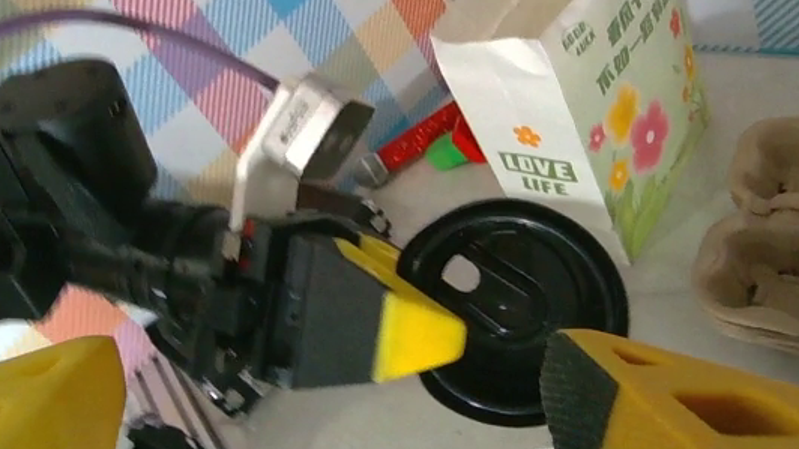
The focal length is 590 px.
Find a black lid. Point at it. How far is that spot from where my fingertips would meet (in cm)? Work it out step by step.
Where the fingertips would meet: pixel (334, 365), depth ≈ 9.3 cm
Black lid: pixel (550, 280), depth ≈ 23.7 cm
Ahead = object depth - fingertip depth = 23.7 - 9.3 = 14.4 cm
Right of the fingertips ≈ 8.9 cm
Down from the fingertips ≈ 2.0 cm
Distance = √(ahead² + right² + down²) = √(14.4² + 8.9² + 2.0²) = 17.0 cm
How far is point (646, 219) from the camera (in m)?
0.552
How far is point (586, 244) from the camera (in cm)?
22.5
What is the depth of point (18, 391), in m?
0.072
